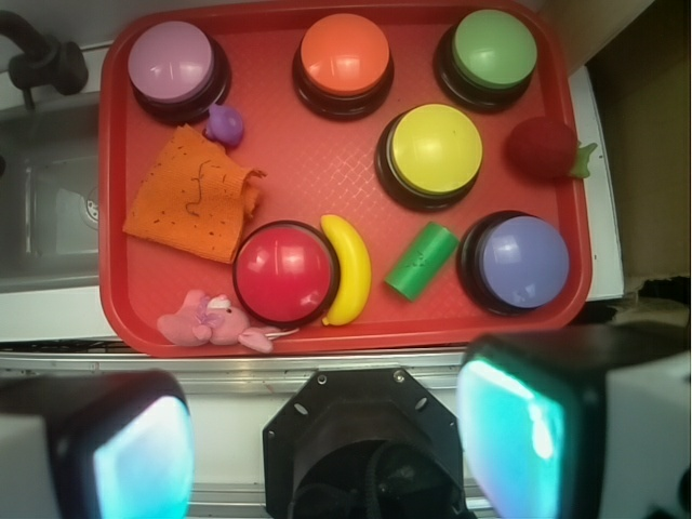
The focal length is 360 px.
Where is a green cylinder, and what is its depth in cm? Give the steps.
Location: (423, 260)
Opposite edges: (397, 292), (448, 229)
Apparent span = sqrt((448 - 397)**2 + (292 - 229)**2) = 81 px
Actual span ~ 6.2 cm
Depth = focal length * actual span / apparent span = 360 * 6.2 / 81 = 27.6 cm
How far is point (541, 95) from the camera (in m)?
0.311
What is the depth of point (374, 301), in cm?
29.7
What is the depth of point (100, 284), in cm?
28.2
